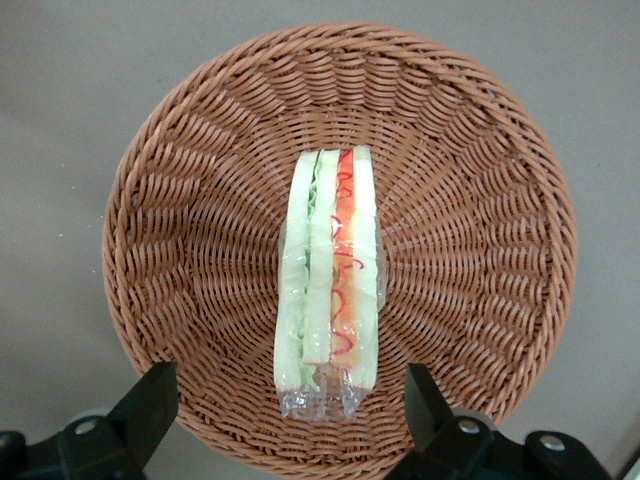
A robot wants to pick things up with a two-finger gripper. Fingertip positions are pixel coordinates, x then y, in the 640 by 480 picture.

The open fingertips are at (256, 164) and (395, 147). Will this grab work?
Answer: No

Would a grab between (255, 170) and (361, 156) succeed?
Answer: No

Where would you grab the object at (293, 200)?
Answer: [[244, 287], [415, 278]]

